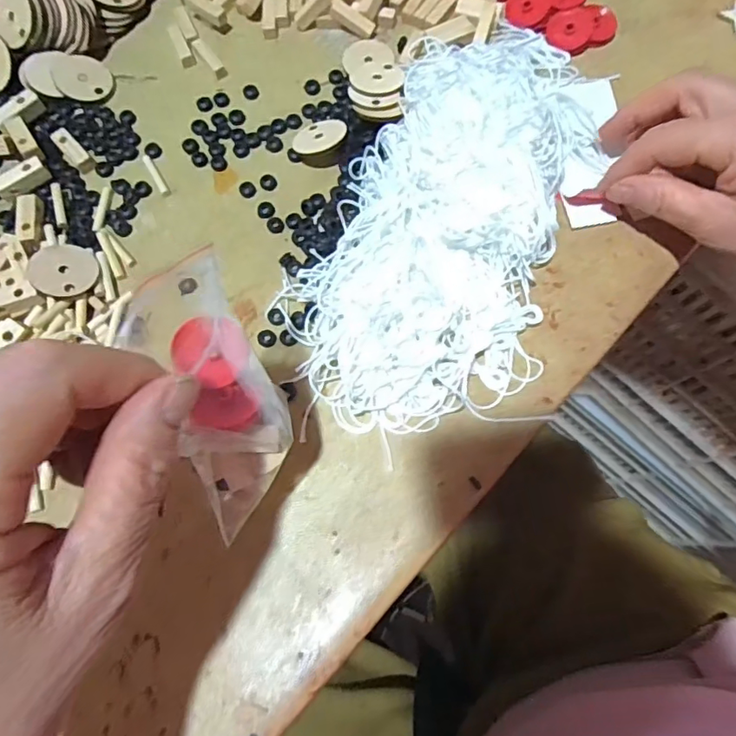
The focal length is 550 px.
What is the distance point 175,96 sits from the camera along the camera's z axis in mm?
357

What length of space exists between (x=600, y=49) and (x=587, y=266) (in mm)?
164

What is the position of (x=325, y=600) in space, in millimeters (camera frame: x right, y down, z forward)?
(-20, 112, 262)

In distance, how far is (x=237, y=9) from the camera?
37.4 cm

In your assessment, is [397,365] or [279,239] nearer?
[397,365]

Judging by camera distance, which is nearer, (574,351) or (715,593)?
(574,351)

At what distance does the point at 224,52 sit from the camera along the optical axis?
370 millimetres

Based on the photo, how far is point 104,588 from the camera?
14.5 cm

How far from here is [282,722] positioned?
9.72 inches

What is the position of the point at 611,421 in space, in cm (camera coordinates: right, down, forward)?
(32.2, 7.1, 72.3)

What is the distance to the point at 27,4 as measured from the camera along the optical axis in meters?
0.336

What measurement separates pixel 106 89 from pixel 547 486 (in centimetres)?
40.6

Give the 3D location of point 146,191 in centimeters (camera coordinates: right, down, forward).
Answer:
(-13.6, -10.8, 33.6)

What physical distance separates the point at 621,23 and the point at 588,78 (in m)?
0.056

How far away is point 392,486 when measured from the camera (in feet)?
0.915

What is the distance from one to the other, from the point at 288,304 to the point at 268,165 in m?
0.097

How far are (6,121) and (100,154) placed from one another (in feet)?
0.188

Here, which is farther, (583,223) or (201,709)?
(583,223)

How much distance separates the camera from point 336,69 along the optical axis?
36.0cm

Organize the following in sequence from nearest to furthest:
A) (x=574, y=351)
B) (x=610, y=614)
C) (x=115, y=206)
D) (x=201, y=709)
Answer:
(x=201, y=709) → (x=574, y=351) → (x=115, y=206) → (x=610, y=614)

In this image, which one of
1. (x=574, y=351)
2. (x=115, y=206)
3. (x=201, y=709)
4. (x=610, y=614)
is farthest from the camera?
(x=610, y=614)

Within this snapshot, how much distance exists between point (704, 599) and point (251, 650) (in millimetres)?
324

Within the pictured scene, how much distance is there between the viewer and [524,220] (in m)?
0.300
